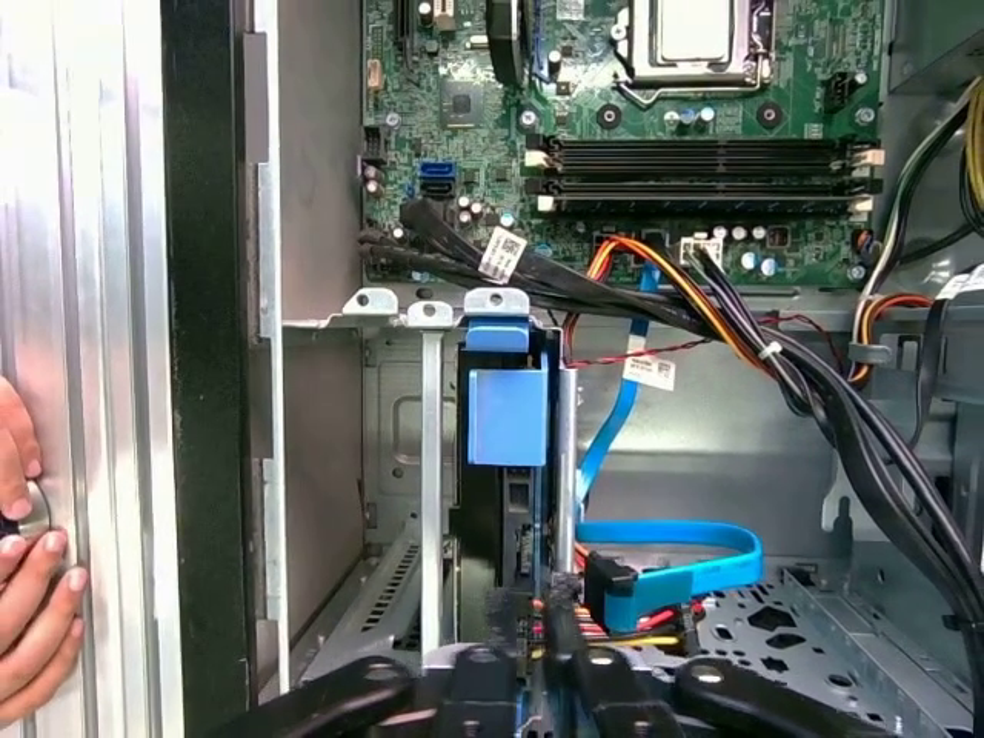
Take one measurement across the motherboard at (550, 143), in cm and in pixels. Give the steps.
Real span ≈ 23.5 cm
Edges: (365, 143), (877, 143)
Apparent span = 877 - 365 = 512 px
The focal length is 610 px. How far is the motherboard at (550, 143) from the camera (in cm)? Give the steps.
Distance from the camera = focal length * real span / apparent span = 610 * 23.5 / 512 = 28.0 cm
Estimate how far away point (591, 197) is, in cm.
26.4
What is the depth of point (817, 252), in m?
0.288
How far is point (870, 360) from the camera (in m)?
0.262
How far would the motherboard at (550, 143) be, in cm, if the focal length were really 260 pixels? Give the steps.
Distance from the camera = focal length * real span / apparent span = 260 * 23.5 / 512 = 11.9 cm
